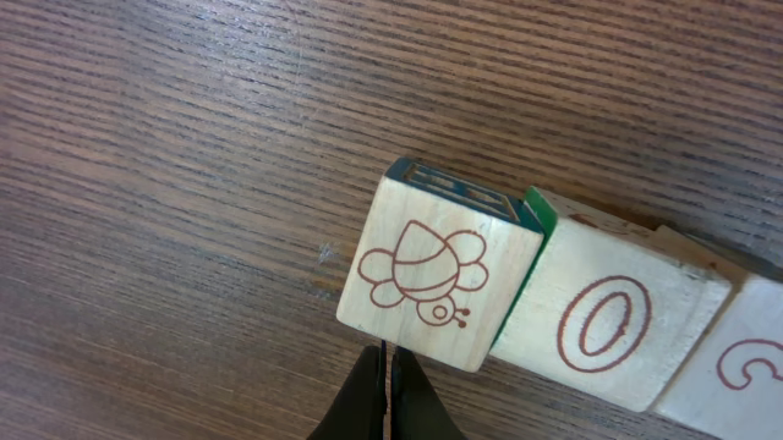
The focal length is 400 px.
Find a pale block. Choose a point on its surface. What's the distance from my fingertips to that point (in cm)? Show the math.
Where the fingertips would meet: at (387, 364), depth ≈ 9.5 cm
Pale block: at (453, 237), depth ≈ 6.8 cm
Forward = object depth - fingertip depth = 6.8 - 9.5 = -2.7 cm
Right of the fingertips ≈ 1.1 cm
Down from the fingertips ≈ -3.2 cm
Straight-line distance = √(forward² + right² + down²) = √((-2.7)² + 1.1² + (-3.2)²) = 4.3 cm
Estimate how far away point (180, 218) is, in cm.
11.1
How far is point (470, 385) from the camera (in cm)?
11.0
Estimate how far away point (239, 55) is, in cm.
9.6
